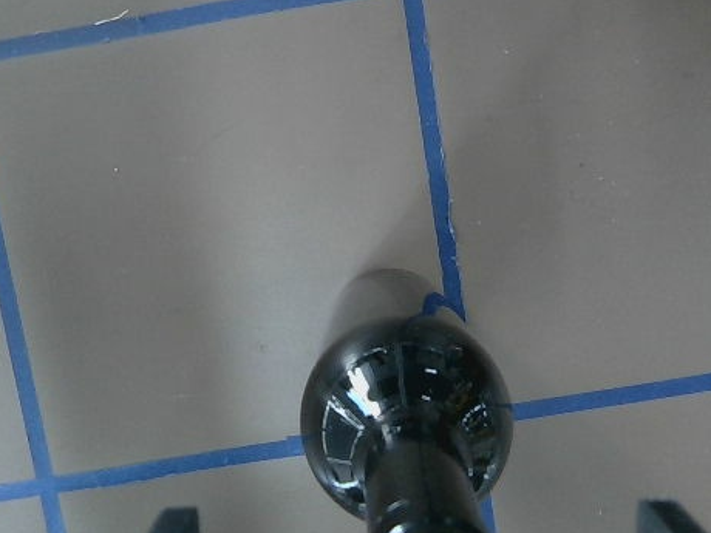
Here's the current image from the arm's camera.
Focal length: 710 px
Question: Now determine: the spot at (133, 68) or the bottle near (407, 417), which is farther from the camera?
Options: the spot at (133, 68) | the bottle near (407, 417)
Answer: the spot at (133, 68)

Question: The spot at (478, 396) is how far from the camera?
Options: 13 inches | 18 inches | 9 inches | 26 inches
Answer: 9 inches

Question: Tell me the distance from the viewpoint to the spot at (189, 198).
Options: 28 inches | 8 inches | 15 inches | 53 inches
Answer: 15 inches

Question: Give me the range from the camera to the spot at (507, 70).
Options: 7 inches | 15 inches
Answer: 15 inches

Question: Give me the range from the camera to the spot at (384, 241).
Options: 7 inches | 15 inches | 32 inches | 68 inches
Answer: 15 inches

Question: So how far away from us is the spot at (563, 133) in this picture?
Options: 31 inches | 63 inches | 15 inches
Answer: 15 inches

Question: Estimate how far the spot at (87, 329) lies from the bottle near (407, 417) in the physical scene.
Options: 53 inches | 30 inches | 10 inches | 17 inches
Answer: 10 inches

